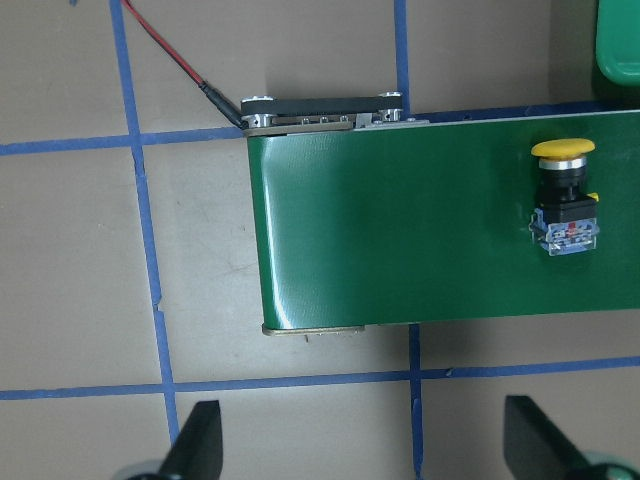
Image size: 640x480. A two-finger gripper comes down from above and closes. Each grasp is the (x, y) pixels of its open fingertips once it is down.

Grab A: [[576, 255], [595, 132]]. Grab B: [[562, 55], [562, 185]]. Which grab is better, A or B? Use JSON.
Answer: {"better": "A", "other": "finger_hits_object"}

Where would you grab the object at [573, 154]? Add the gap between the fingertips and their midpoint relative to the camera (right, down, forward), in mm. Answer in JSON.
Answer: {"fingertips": [[520, 198], [595, 193]], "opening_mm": 54, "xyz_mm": [170, -33, 336]}

